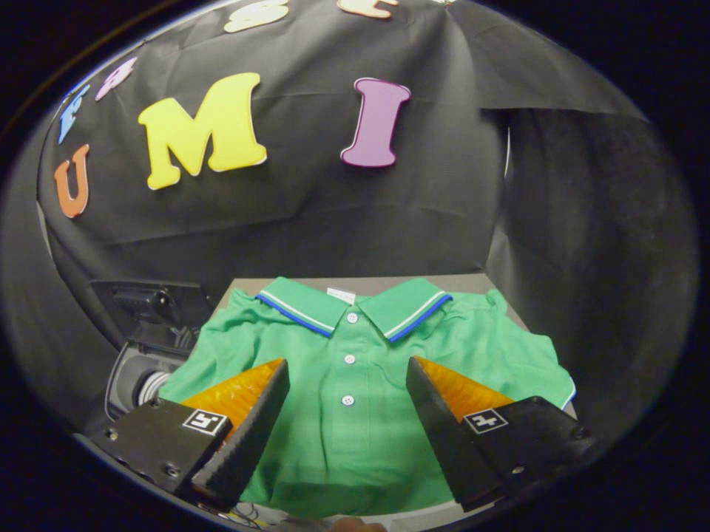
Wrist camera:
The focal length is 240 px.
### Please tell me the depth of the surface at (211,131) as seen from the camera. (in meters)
approx. 0.408 meters

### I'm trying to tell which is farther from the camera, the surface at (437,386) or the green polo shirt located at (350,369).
the green polo shirt located at (350,369)

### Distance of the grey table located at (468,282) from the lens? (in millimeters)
approx. 296 millimeters

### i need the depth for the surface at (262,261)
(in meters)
approx. 0.658 meters

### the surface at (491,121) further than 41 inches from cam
no

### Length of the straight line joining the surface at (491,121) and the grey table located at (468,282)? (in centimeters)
approx. 52.5 centimeters

